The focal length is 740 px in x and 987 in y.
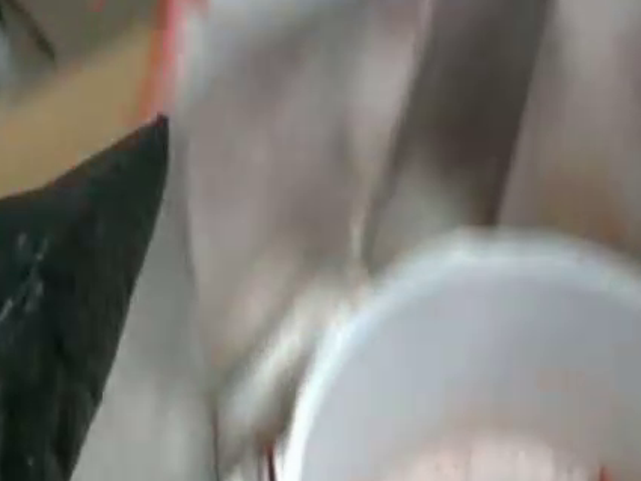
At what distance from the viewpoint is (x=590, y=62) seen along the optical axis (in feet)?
0.951

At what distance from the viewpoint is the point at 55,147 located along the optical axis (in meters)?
0.562

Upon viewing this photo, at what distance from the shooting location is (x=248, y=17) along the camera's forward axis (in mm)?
193

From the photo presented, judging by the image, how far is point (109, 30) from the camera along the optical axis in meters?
1.983

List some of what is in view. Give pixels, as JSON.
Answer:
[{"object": "white bowl", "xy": [572, 435]}]

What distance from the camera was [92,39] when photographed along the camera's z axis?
1957 millimetres

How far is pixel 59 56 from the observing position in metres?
1.926

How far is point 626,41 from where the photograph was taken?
0.890 feet
